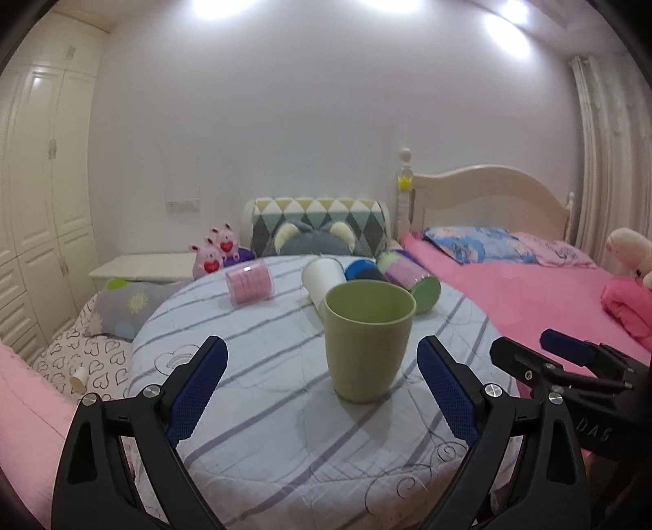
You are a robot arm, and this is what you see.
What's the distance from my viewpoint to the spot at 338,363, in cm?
20 cm
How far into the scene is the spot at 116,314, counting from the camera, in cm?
86 cm
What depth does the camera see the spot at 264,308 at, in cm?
38 cm
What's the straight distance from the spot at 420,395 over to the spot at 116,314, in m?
1.22 m
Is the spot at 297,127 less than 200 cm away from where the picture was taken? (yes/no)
yes
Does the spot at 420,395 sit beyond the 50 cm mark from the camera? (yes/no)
no
